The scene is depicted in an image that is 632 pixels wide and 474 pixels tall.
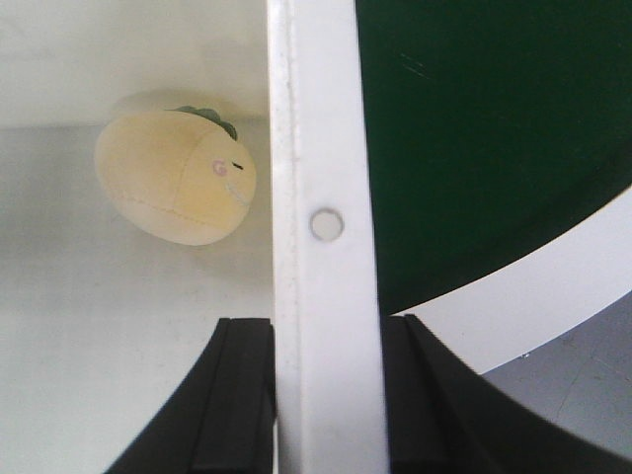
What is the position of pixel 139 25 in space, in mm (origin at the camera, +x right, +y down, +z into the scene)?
(-93, -104, 260)

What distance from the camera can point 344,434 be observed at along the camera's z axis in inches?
3.25

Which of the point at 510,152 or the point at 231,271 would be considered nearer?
the point at 231,271

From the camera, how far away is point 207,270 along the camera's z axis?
1.042 feet

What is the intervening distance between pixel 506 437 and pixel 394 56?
429 mm

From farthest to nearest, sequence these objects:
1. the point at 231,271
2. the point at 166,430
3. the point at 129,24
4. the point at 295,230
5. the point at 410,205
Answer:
the point at 410,205 > the point at 231,271 > the point at 129,24 > the point at 295,230 > the point at 166,430

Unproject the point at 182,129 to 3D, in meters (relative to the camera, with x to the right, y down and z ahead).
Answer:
(-0.072, -0.050, 0.265)

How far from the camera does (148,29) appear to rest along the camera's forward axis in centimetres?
26.2

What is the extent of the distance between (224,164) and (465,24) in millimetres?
313

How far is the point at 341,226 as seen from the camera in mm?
97

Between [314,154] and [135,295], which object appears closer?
[314,154]

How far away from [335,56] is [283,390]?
70 mm

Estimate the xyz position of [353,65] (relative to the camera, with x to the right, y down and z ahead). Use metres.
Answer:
(0.008, -0.035, 0.108)

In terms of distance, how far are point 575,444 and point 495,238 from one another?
361 millimetres

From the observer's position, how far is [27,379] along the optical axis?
0.305 m

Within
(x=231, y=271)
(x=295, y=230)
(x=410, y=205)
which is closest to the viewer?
(x=295, y=230)

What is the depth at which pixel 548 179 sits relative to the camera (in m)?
0.418

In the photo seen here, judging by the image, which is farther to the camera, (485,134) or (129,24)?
(485,134)

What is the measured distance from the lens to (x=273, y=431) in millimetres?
93

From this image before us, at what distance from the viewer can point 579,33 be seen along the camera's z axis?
0.461 metres

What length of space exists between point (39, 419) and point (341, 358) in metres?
0.283

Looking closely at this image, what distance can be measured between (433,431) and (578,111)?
437 mm

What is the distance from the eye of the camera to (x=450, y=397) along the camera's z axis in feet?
0.258
